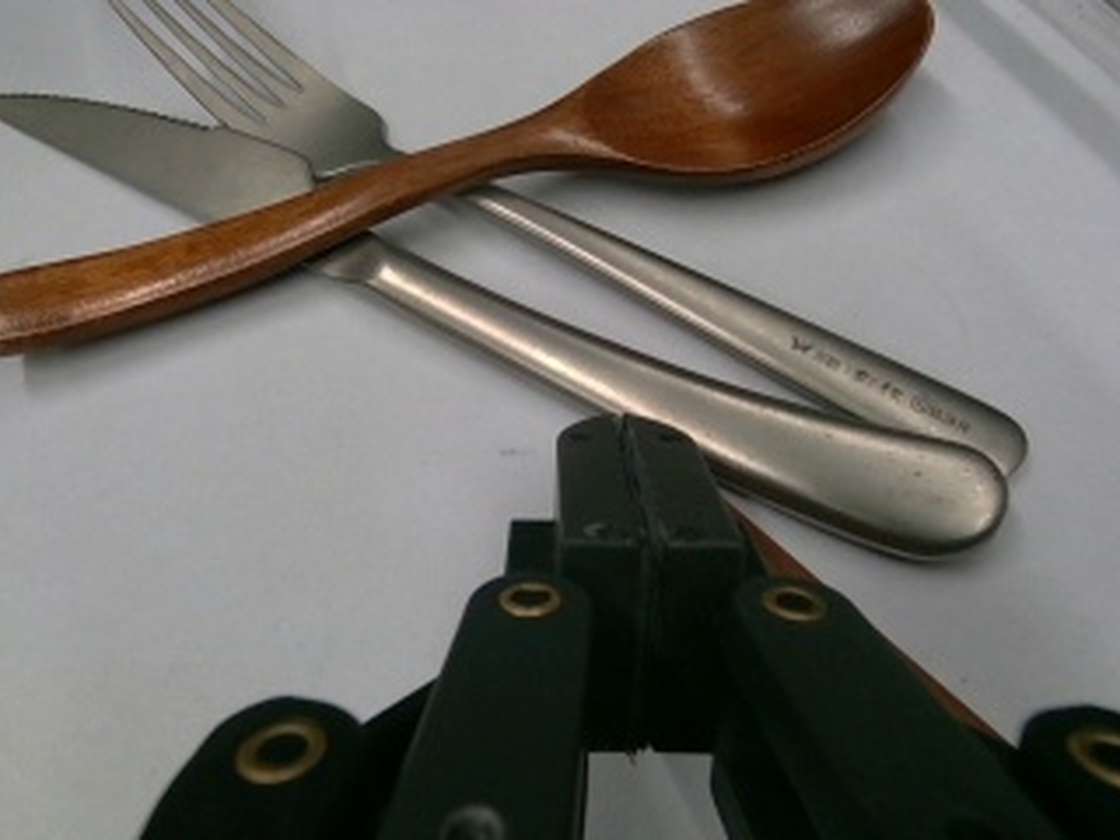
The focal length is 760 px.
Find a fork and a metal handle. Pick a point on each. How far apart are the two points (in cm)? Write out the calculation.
Fork: pixel (278, 99), depth ≈ 16.5 cm
Metal handle: pixel (845, 376), depth ≈ 12.1 cm
Gap in the image plane ≈ 12.3 cm
Depth gap = 16.5 − 12.1 = 4.4 cm
Distance = √(gap in the image plane² + depth gap²) = √(12.3² + 4.4²) = 13.1 cm
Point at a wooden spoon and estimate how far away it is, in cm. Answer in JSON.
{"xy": [747, 92], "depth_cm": 13.5}
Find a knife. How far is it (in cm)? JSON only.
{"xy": [901, 491], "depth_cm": 10.9}
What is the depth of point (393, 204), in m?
0.137
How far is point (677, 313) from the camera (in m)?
0.129
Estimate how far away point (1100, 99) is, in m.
0.146
